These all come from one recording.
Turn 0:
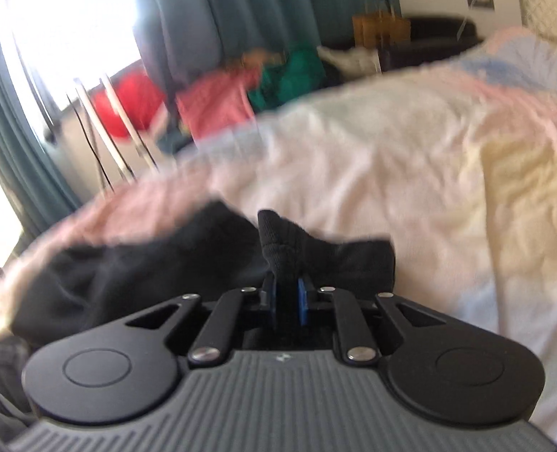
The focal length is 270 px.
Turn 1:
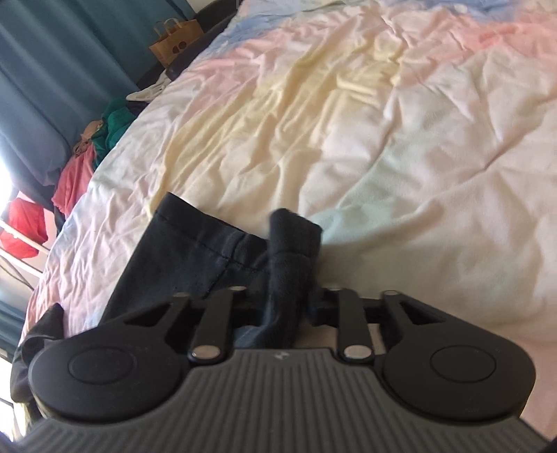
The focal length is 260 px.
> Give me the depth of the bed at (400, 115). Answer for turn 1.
about 20.2 centimetres
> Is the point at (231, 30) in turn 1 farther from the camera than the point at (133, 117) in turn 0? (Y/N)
N
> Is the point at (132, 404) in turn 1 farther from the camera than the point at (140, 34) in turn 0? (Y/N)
N
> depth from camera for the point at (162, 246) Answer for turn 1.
about 22.7 centimetres
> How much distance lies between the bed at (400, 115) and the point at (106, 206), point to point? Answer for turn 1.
about 47.8 centimetres
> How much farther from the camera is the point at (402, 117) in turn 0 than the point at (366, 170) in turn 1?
18.0 centimetres
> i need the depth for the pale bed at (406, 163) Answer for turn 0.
about 29.9 centimetres
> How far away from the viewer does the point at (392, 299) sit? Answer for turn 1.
about 8.5 centimetres
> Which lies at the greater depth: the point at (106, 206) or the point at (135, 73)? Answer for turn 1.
the point at (135, 73)
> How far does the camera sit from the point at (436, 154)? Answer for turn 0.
about 29.7 centimetres
